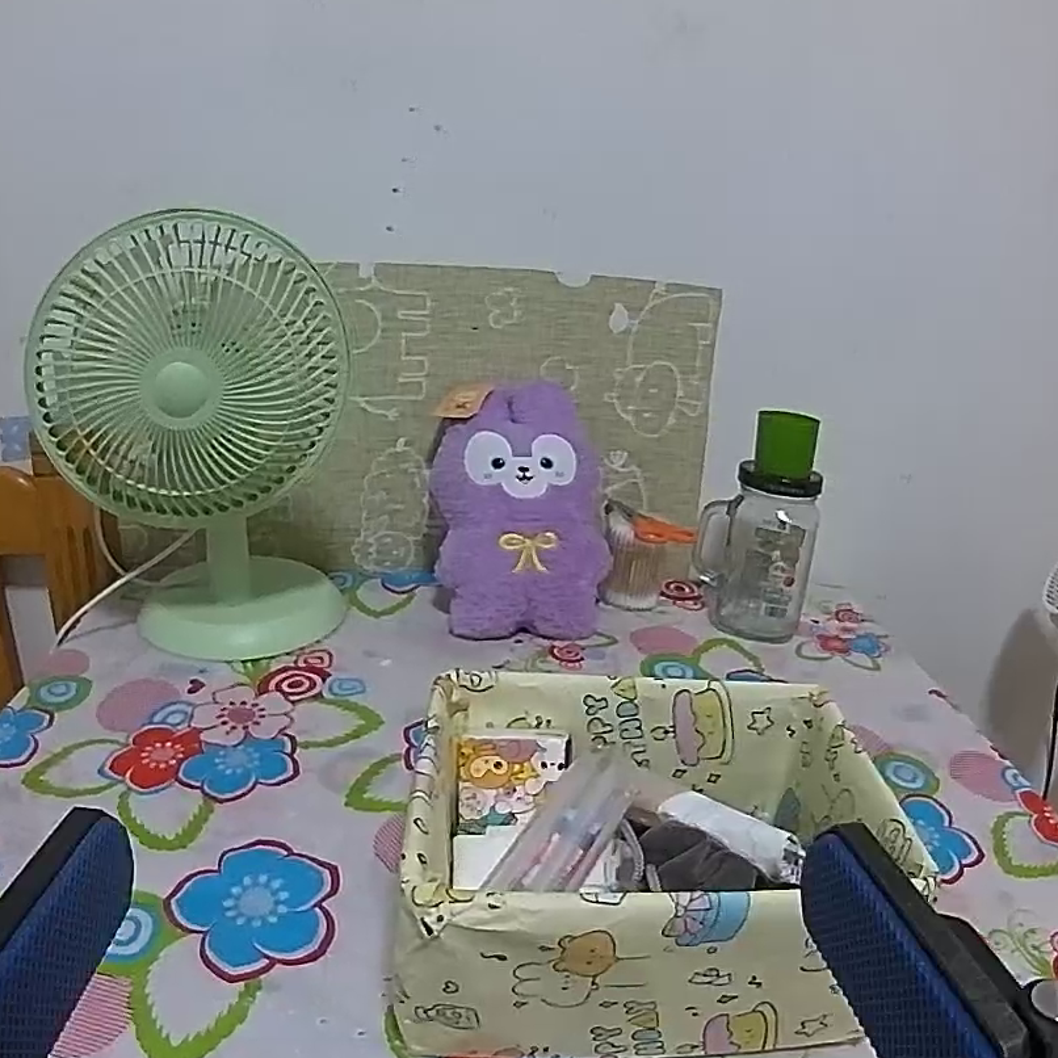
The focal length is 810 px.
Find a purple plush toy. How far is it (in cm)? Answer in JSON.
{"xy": [516, 477], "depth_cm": 63.7}
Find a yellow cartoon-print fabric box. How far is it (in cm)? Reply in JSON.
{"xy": [494, 974], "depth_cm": 24.9}
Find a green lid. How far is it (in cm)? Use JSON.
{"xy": [785, 441], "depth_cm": 59.7}
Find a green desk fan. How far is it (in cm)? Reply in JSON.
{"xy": [188, 357], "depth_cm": 45.9}
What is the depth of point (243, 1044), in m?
0.281
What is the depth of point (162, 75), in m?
0.578
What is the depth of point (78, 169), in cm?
60.5
